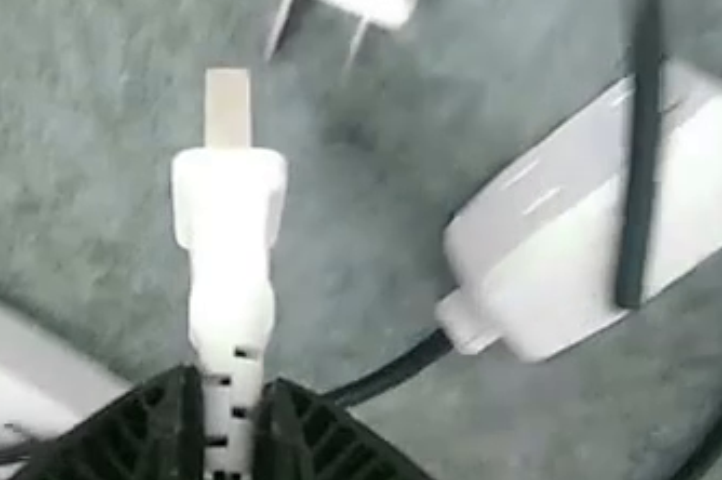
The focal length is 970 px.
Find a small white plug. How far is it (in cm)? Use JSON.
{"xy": [225, 180], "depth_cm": 12.4}
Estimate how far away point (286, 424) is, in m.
0.124
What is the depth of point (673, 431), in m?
0.194
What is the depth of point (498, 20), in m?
0.161
